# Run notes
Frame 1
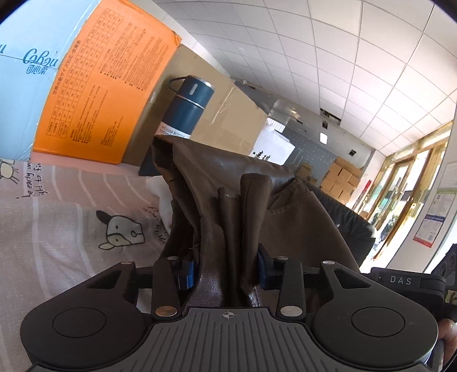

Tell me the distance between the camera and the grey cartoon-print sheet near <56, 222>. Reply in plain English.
Measured from the camera, the grey cartoon-print sheet near <56, 222> is 0.14 m away.
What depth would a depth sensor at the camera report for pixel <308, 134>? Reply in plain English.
The scene depth at pixel <308, 134> is 5.55 m.
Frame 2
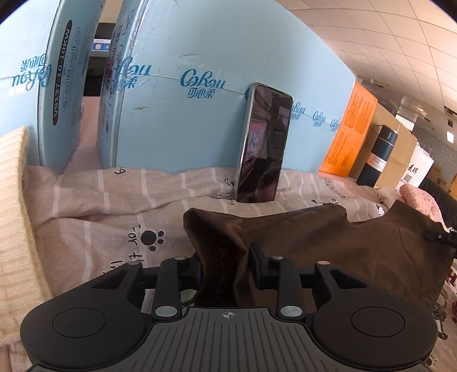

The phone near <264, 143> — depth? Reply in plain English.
Along the camera's viewing axis, the phone near <264, 143> is 0.27 m out.
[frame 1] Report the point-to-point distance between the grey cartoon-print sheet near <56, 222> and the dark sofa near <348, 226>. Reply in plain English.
Straight-line distance, the grey cartoon-print sheet near <56, 222> to the dark sofa near <348, 226>: 1.86 m.
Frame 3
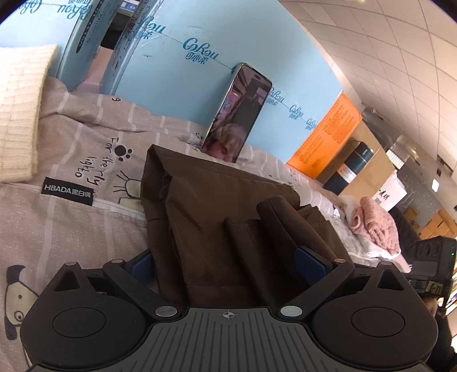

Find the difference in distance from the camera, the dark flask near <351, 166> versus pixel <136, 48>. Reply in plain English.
Depth-wise, the dark flask near <351, 166> exceeds pixel <136, 48> by 0.44 m.
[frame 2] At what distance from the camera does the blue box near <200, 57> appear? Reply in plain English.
The camera is separated from the blue box near <200, 57> by 0.18 m.
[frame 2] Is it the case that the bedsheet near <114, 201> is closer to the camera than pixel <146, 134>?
Yes.
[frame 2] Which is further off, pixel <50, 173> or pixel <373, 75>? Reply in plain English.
Between pixel <50, 173> and pixel <373, 75>, the more distant from the lens is pixel <373, 75>.
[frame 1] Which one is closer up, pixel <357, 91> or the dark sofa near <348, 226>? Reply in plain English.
Between pixel <357, 91> and the dark sofa near <348, 226>, the one closer to the camera is the dark sofa near <348, 226>.
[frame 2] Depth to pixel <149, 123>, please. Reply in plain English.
The range from the camera to pixel <149, 123> is 0.19 m.
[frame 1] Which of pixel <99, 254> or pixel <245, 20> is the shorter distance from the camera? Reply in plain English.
In the comparison between pixel <99, 254> and pixel <245, 20>, the closer to the camera is pixel <99, 254>.
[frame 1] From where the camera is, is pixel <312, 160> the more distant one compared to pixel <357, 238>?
Yes.
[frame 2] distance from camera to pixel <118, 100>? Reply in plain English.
From the lens, pixel <118, 100> is about 0.16 m away.
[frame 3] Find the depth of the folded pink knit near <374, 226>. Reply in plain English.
In camera coordinates, the folded pink knit near <374, 226> has a depth of 0.44 m.
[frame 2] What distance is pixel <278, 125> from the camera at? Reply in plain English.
Pixel <278, 125> is at a depth of 0.27 m.
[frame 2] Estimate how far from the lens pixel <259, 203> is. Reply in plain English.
The distance between the camera and pixel <259, 203> comes out to 0.27 m.
